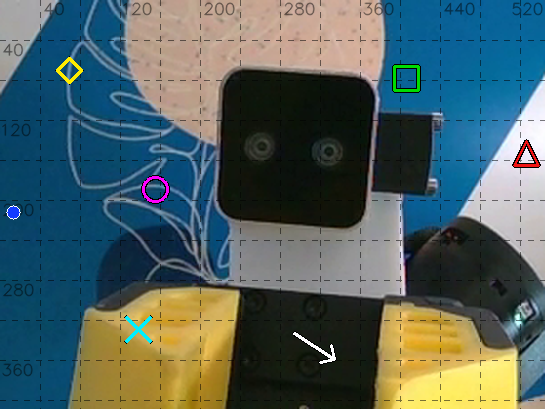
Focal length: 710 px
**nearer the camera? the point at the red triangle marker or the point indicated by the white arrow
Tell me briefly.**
Pretty sure it's the point indicated by the white arrow.

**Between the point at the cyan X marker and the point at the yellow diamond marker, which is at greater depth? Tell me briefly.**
That's the point at the yellow diamond marker.

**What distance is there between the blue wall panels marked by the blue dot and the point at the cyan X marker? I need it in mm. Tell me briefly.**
558 millimetres or so.

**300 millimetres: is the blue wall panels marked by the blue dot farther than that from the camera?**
yes

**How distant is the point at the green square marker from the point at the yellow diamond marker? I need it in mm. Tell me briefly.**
Somewhere around 310 millimetres.

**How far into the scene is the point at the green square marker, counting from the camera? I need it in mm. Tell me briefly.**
671 millimetres or so.

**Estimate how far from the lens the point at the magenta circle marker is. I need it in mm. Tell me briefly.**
Close to 653 millimetres.

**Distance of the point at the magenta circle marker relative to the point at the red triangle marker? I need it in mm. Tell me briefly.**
Around 361 millimetres.

